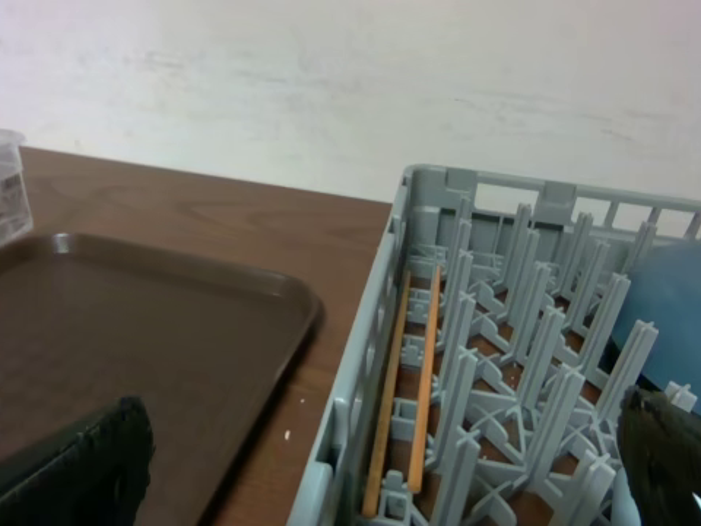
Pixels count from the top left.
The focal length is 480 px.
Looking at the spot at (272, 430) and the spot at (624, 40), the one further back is the spot at (624, 40).
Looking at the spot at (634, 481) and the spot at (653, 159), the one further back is the spot at (653, 159).
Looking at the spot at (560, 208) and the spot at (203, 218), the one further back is the spot at (203, 218).
